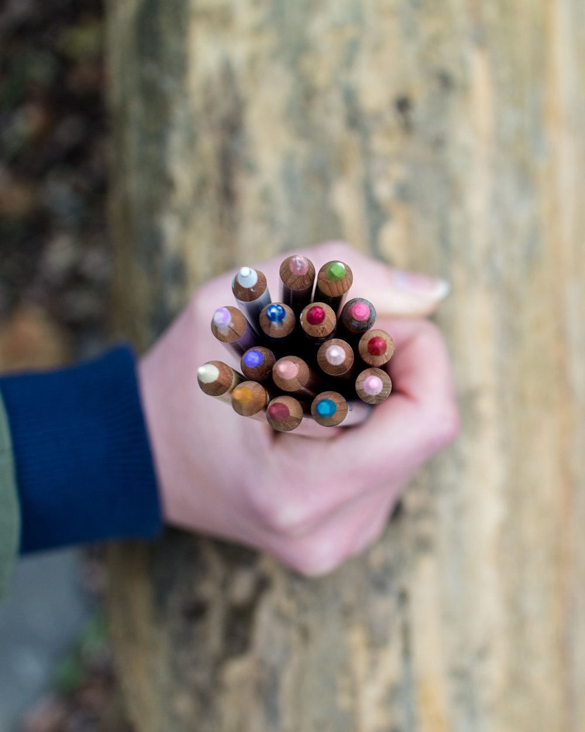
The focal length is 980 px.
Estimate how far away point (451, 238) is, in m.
0.324
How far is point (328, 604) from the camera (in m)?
0.311
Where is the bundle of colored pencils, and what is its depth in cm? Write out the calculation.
Position in the image: (300, 348)
Edges: (213, 334), (385, 365)
Size in the image = √((385 − 213)² + (365 − 334)²) = 175 px
True size ≈ 3.9 cm
Depth = focal length × true size / size in the image = 980 × 3.9 / 175 = 21.8 cm
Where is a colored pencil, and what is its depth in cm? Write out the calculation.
Position in the image: (251, 293)
Edges: (247, 267), (257, 331)
Size in the image = √((257 − 247)² + (331 − 267)²) = 65 px
True size ≈ 1.5 cm
Depth = focal length × true size / size in the image = 980 × 1.5 / 65 = 22.6 cm
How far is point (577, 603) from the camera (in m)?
0.329
